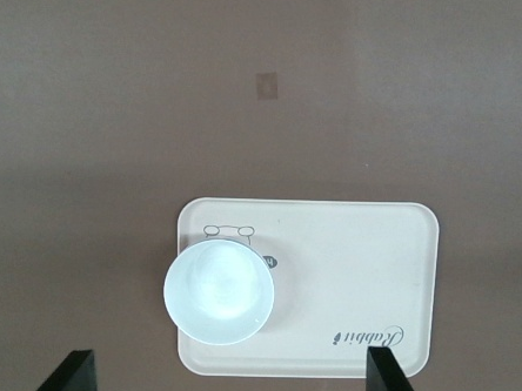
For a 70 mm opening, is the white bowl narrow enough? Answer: No.
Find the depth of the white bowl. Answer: 530 mm.
